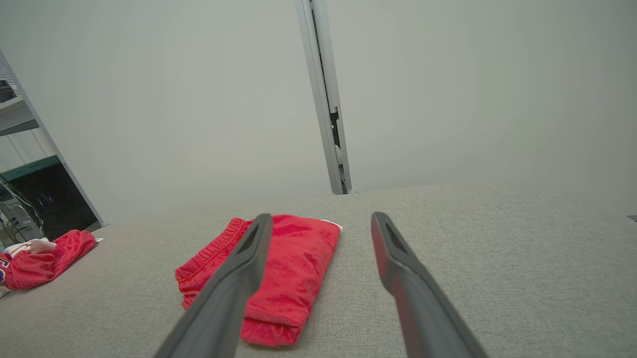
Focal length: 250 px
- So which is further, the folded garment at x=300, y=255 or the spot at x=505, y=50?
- The spot at x=505, y=50.
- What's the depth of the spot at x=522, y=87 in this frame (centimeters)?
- Looks like 60.5 cm.
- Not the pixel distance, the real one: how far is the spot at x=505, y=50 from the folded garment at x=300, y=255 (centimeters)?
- They're about 69.7 cm apart.
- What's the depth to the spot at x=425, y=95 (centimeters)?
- Around 65.0 cm.
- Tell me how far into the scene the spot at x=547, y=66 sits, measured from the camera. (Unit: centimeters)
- That's 57.7 cm.
